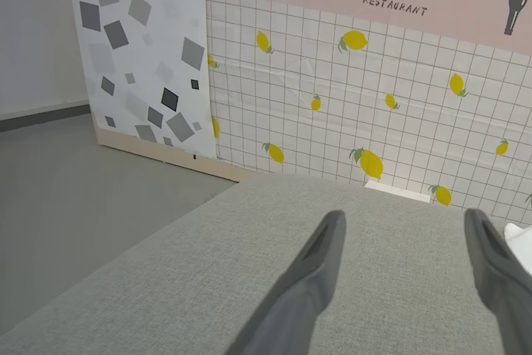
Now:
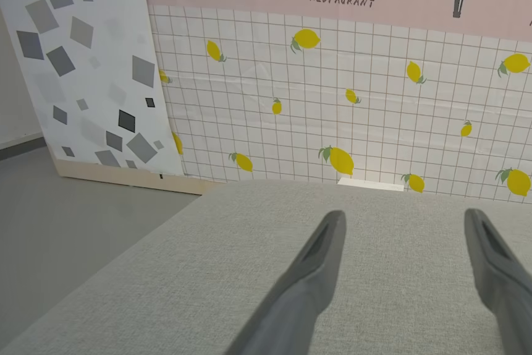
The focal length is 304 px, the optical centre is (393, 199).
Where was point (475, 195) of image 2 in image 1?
[502, 216]
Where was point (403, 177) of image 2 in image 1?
[431, 187]
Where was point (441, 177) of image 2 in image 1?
[469, 193]
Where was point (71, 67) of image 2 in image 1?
[125, 41]
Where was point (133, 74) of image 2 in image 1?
[182, 55]
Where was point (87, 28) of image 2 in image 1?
[145, 6]
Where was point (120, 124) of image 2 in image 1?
[163, 101]
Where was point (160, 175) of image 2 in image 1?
[193, 156]
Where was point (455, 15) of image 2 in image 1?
[507, 32]
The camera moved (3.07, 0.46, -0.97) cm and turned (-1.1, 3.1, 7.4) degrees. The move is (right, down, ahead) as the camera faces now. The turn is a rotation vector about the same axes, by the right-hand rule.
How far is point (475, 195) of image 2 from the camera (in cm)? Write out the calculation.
In image 1: (502, 216)
Lens distortion: small
Without the rotation = (502, 216) rotated by (1.1, -3.1, -7.4) degrees = (485, 197)
Disparity in x = 485 − 475 = 10 px
Pixels from centre = 485 − 393 = 92 px
Depth = (focal length × move right − pixels from centre × move ahead) ÷ disparity = (304 × 3.07 − 92 × (-0.97)) ÷ 10 = (933.28 − (-89.24)) ÷ 10 = 1022.52 ÷ 10 = 102.3 cm
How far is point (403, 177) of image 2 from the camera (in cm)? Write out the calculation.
In image 1: (431, 187)
Lens distortion: small
Without the rotation = (431, 187) rotated by (1.1, -3.1, -7.4) degrees = (412, 178)
Disparity in x = 412 − 403 = 9 px, too small to triangulate
Depth ≈ 103.5 cm
